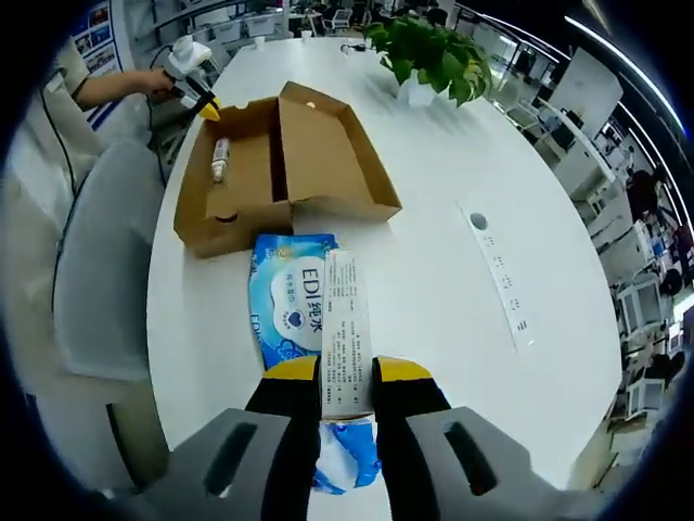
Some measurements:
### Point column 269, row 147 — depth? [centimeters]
Point column 269, row 147 sits about 40.7 centimeters away.

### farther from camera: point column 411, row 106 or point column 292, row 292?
Probably point column 411, row 106.

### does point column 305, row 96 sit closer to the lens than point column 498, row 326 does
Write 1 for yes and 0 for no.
0

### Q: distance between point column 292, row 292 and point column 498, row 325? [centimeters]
Around 31.4 centimeters.

